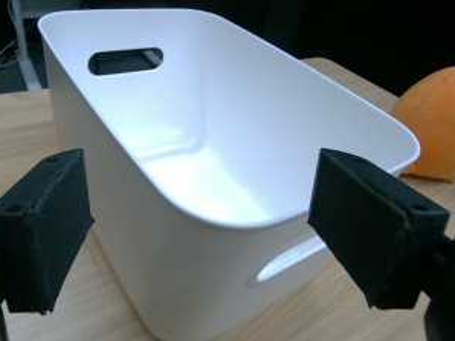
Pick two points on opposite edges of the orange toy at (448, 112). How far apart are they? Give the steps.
Physical span: about 14.8 cm
Opposite edges: (448, 68), (448, 181)
Span in pixels = 181 - 68 = 113 px
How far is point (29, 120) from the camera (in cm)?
40.2
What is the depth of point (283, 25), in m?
1.54
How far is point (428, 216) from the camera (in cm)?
6.9
